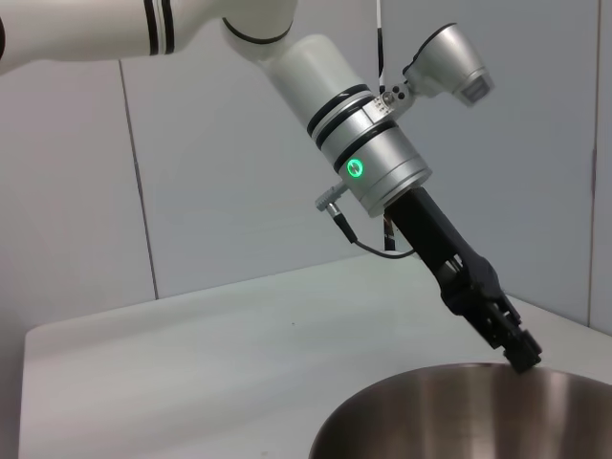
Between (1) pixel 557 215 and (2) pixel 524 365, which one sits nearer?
(2) pixel 524 365

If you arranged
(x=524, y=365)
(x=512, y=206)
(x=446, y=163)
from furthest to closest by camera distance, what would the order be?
(x=446, y=163)
(x=512, y=206)
(x=524, y=365)

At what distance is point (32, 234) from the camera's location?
0.789 m

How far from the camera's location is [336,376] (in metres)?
0.607

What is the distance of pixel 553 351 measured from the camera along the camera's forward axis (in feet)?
2.047

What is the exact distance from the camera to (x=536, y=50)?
65.6cm

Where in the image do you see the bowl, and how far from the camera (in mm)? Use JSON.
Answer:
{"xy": [458, 421], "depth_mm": 412}

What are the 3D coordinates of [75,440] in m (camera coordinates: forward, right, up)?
(0.529, -0.215, -0.190)

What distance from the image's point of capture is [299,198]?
0.944 m

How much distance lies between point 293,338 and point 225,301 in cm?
17.9

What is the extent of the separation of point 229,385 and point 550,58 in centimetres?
49.5

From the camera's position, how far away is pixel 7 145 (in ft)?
2.476

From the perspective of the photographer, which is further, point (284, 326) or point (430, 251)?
point (284, 326)

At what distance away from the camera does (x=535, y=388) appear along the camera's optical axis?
1.332 feet

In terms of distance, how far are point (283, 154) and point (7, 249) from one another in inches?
16.23

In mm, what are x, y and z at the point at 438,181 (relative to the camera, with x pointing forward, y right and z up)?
(875, 190, 75)

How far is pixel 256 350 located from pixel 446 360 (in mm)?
216

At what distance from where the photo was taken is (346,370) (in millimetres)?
617
